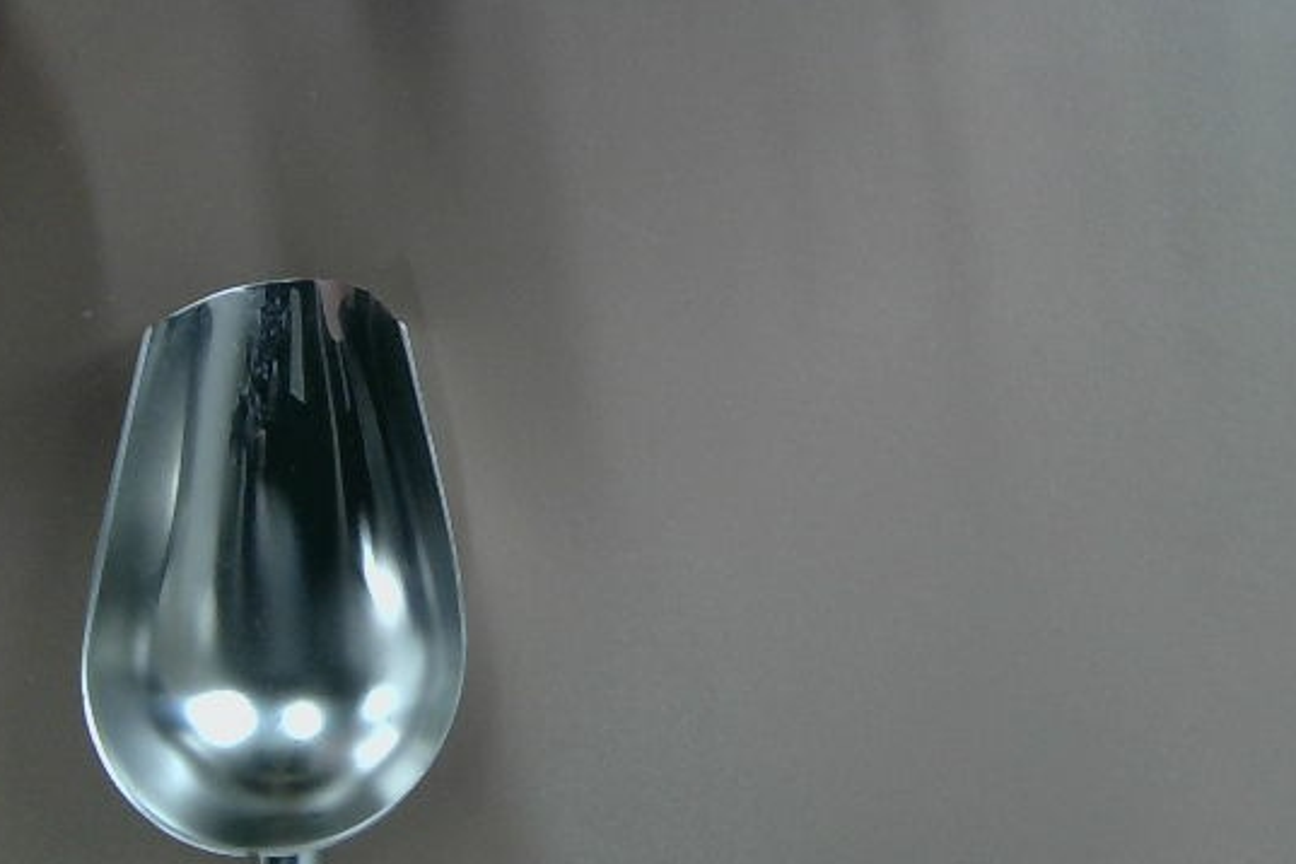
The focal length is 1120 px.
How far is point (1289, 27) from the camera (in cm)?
32.8
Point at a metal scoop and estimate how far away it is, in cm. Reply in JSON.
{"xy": [278, 609], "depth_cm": 28.8}
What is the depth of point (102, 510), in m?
0.319
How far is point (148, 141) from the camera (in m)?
0.314
